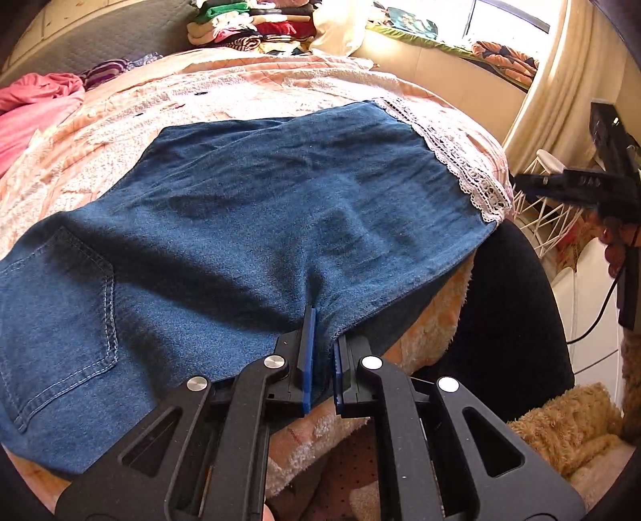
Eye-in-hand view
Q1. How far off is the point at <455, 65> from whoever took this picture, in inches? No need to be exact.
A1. Seen from the camera, the point at <455, 65> lies at a depth of 42 in.

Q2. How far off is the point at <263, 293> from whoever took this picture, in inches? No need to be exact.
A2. Seen from the camera, the point at <263, 293> lies at a depth of 5 in.

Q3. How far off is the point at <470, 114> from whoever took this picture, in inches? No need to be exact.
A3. Seen from the camera, the point at <470, 114> lies at a depth of 46 in.

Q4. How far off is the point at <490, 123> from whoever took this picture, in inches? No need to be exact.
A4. Seen from the camera, the point at <490, 123> lies at a depth of 44 in.

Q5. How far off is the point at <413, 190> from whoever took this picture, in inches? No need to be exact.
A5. Seen from the camera, the point at <413, 190> lies at a depth of 8 in.

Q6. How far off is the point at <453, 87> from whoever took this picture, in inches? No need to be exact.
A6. Seen from the camera, the point at <453, 87> lies at a depth of 46 in.

